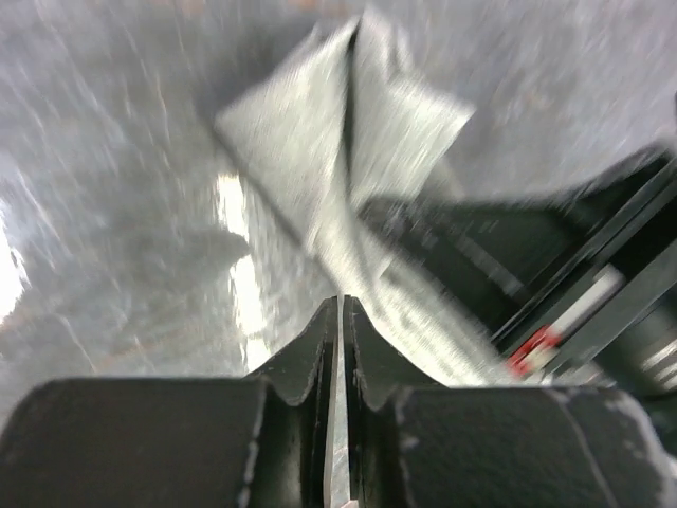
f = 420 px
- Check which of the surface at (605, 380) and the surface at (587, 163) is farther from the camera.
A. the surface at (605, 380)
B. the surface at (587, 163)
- B
